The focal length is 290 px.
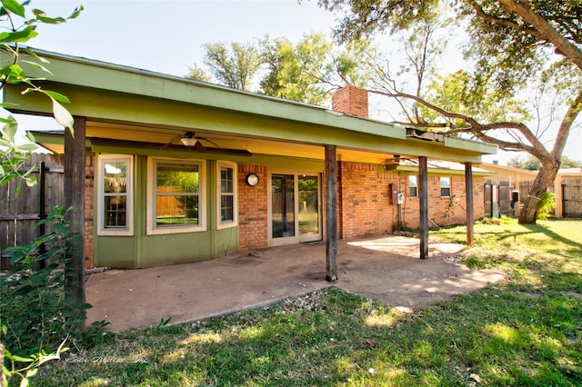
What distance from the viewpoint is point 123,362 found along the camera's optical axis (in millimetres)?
2641

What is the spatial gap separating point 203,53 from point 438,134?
19.6 m

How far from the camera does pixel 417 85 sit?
16.3m

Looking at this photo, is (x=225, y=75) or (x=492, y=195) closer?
(x=492, y=195)

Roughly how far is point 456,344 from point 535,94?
51.4ft

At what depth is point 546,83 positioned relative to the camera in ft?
35.8

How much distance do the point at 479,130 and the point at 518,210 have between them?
332 inches

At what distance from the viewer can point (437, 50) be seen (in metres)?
15.4

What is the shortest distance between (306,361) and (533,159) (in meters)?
73.7

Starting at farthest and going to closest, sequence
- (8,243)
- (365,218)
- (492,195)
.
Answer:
1. (492,195)
2. (365,218)
3. (8,243)

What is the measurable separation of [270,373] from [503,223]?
551 inches

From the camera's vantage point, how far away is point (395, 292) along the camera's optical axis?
14.5 feet

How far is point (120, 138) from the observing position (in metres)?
5.47

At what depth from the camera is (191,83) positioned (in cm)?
337

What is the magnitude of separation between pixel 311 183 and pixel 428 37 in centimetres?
1231

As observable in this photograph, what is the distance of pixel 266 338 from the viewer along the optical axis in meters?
3.05

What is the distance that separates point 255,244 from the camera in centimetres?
746

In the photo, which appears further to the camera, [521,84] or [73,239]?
[521,84]

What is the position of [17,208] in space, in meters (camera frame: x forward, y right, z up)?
(5.41, -5.18, -0.28)

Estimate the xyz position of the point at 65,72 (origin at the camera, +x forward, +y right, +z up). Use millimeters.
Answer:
(2750, -2175, 1169)

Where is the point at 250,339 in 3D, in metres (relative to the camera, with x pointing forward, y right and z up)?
(3.04, -0.43, -1.55)

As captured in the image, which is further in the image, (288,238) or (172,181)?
(288,238)

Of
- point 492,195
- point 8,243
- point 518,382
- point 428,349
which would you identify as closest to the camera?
point 518,382
